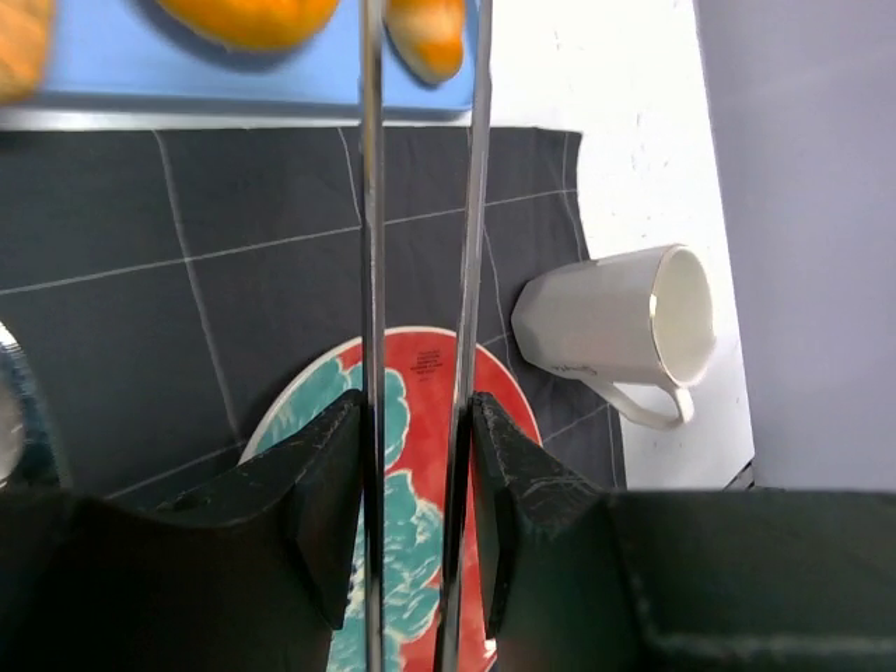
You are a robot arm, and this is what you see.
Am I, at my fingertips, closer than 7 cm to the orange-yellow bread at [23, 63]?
No.

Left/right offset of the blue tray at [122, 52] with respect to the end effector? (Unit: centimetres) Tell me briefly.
Just about 12.7 cm to the left.

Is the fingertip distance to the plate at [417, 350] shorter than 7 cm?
No.

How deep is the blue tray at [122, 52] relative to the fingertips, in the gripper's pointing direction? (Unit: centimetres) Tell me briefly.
15.4 cm along the approach axis.

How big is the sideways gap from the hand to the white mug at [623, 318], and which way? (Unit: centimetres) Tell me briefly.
Around 10.9 cm to the right.

